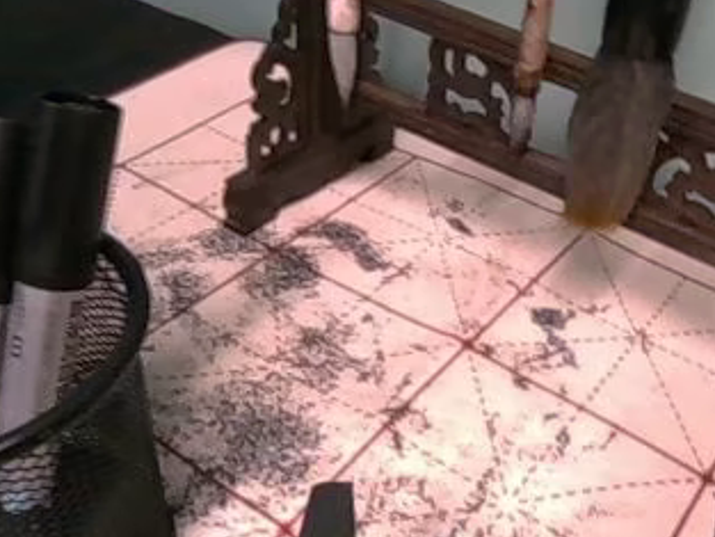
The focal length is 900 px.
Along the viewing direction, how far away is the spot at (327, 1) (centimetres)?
34.5
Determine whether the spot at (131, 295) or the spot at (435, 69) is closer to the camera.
spot at (131, 295)
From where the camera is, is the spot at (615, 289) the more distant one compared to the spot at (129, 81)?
No.
